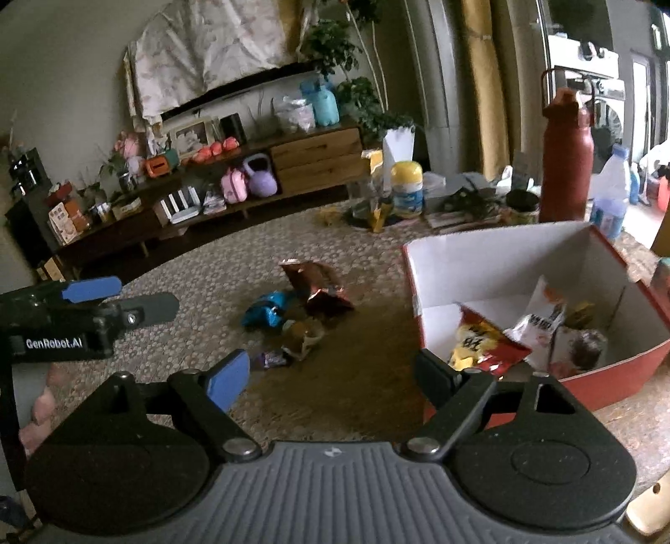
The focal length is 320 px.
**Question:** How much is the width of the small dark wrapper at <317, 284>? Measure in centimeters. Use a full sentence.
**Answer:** The small dark wrapper at <317, 284> has a width of 6.6 centimeters.

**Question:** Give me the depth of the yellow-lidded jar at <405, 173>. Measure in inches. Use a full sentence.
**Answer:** The distance from the camera to the yellow-lidded jar at <405, 173> is 21.4 inches.

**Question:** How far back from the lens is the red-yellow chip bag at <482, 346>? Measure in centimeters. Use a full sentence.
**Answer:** Along the camera's viewing axis, the red-yellow chip bag at <482, 346> is 25.6 centimeters out.

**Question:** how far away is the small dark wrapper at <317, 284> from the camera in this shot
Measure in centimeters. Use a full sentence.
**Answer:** The camera sees the small dark wrapper at <317, 284> at a depth of 41.7 centimeters.

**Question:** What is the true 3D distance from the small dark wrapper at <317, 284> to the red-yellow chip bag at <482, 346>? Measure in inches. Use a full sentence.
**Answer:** distance from the small dark wrapper at <317, 284> to the red-yellow chip bag at <482, 346> is roughly 9.0 inches

